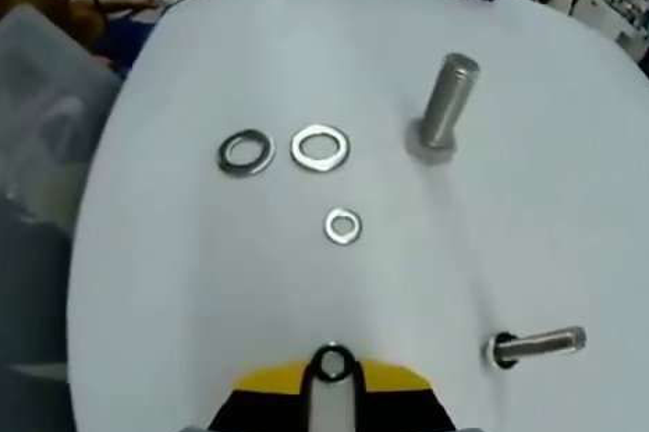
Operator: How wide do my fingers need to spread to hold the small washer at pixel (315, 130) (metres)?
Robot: 0.033m or so.
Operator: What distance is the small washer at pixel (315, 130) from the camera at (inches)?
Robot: Depth: 6.7in.
